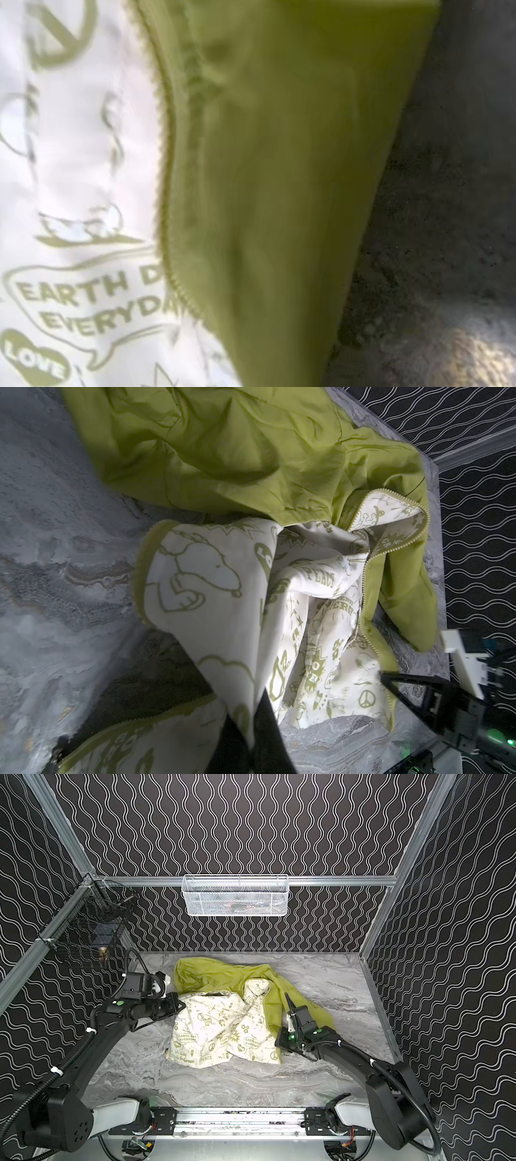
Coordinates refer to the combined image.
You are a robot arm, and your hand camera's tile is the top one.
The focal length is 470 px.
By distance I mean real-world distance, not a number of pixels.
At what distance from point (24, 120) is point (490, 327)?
0.421 ft

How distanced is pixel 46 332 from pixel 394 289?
0.118 m

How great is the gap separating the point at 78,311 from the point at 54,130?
0.200ft

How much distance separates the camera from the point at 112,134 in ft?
0.386

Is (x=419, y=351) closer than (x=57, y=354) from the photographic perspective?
Yes

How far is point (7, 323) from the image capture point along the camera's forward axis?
0.563 feet

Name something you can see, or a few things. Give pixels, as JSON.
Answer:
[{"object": "zipper teeth", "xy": [169, 186]}]

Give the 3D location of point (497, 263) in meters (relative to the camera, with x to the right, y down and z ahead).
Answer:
(0.059, 0.016, 0.113)

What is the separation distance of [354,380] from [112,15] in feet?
0.381

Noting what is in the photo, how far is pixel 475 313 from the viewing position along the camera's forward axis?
11.8 cm

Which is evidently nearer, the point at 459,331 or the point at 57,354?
the point at 459,331

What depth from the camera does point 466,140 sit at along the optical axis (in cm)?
11.2

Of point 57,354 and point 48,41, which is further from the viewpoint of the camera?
point 57,354

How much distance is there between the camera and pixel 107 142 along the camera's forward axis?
11.9cm

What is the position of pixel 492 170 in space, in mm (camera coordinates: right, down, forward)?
(56, -5, 110)

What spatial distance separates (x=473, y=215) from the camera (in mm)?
114

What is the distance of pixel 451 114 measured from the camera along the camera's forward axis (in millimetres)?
113

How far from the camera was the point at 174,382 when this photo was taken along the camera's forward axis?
159 millimetres
